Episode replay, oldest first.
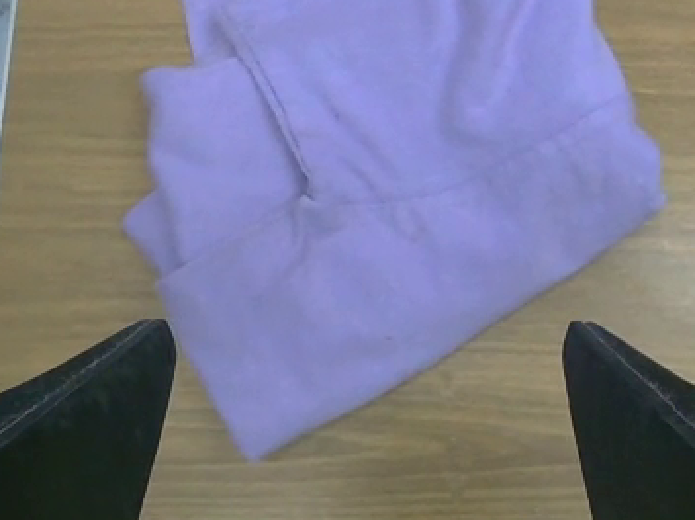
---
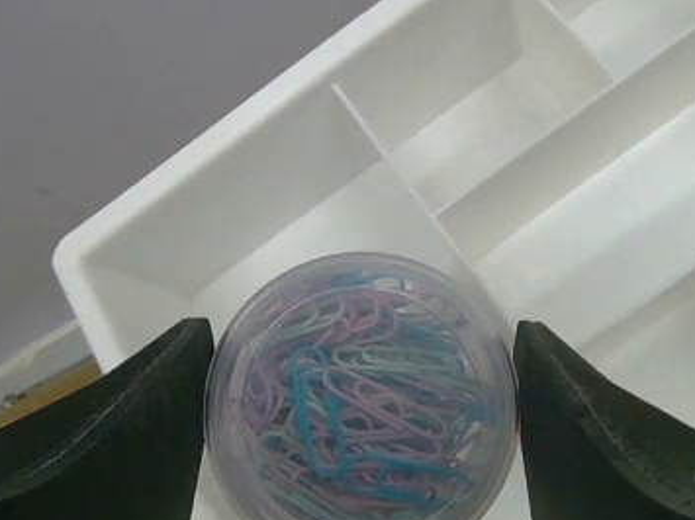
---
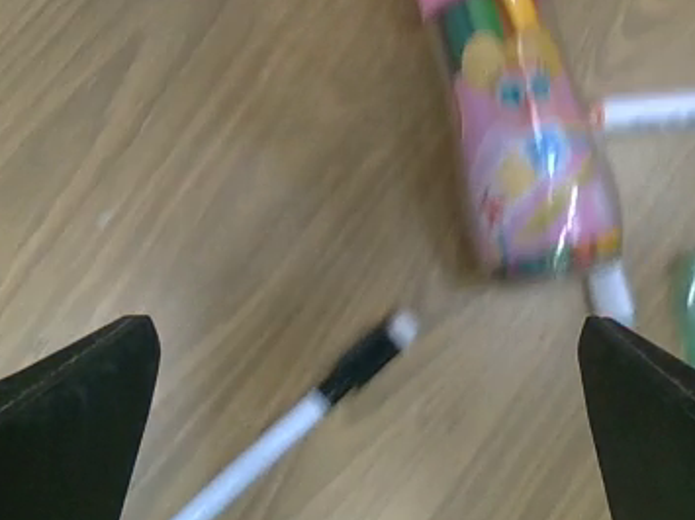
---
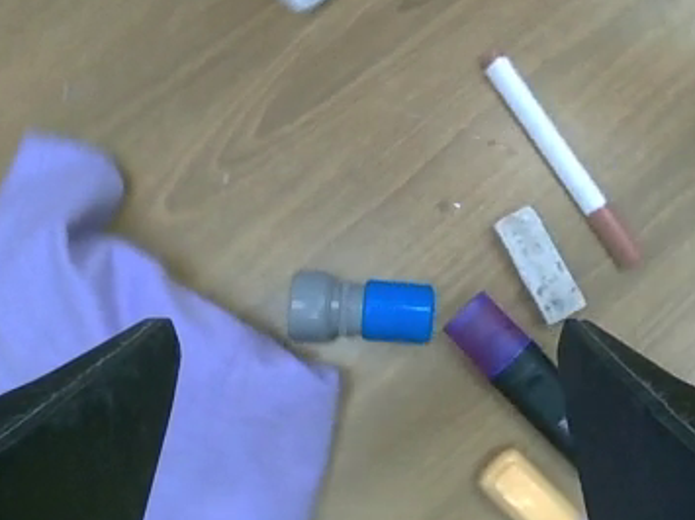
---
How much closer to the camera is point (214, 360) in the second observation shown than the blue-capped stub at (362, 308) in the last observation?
194 mm
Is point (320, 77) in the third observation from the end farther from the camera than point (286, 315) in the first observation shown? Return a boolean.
False
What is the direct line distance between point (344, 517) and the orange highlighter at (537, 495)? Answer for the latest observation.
About 90 mm
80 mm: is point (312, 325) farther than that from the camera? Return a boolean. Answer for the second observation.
True
